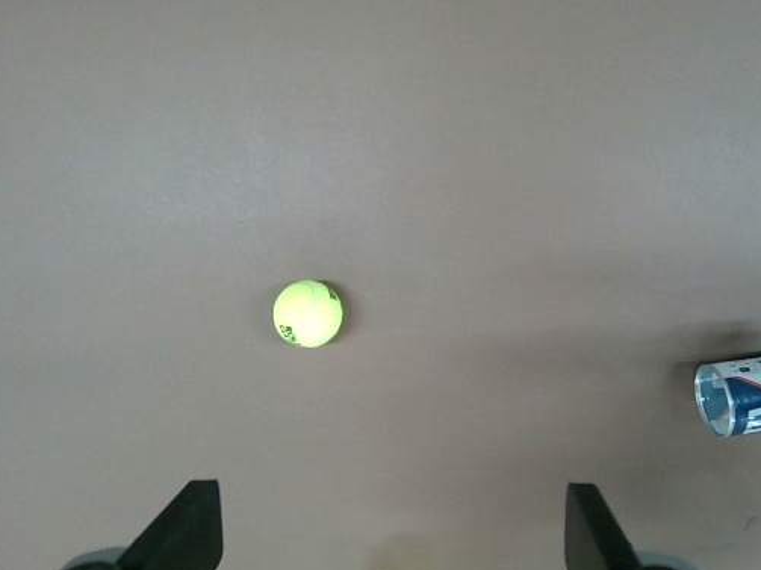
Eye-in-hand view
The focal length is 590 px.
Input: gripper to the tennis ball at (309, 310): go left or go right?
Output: left
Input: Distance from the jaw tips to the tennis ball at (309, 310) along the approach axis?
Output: About 42.2 centimetres along the axis.
